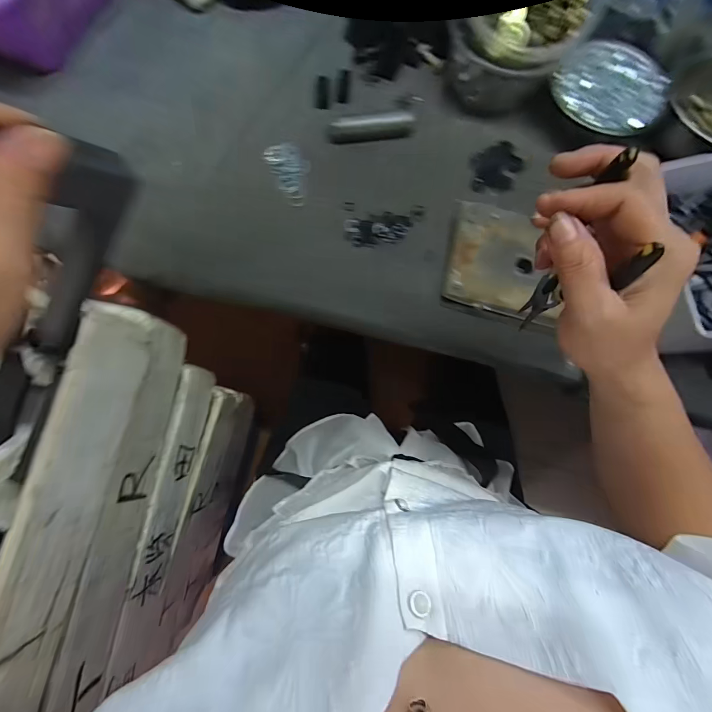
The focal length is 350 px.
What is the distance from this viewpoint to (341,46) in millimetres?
433

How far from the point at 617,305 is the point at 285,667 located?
0.246m

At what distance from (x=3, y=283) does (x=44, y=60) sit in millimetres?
452

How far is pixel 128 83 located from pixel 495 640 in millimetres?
629

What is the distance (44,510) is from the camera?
26.4cm

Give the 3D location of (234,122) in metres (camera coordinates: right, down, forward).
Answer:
(-0.144, -0.278, 0.414)

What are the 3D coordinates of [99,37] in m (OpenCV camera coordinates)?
(-0.309, -0.383, 0.419)

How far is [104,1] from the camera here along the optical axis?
422 mm

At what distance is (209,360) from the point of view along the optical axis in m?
0.695

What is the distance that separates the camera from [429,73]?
43.1 cm

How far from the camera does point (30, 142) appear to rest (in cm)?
13.3

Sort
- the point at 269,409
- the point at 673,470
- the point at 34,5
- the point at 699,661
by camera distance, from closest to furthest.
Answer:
the point at 699,661 → the point at 673,470 → the point at 34,5 → the point at 269,409

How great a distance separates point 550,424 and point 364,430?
310mm

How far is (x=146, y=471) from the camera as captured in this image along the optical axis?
0.412m

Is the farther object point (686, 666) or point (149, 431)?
point (149, 431)

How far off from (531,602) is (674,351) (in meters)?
0.319

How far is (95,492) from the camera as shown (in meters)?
0.316

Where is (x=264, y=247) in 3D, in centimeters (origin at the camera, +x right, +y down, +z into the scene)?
(-11.4, -13.5, 43.4)

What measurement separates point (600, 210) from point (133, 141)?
46.9 centimetres

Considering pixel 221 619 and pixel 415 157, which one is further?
pixel 415 157

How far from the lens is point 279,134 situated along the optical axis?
0.413m

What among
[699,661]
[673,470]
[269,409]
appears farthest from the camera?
[269,409]

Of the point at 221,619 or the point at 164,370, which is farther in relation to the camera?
the point at 164,370
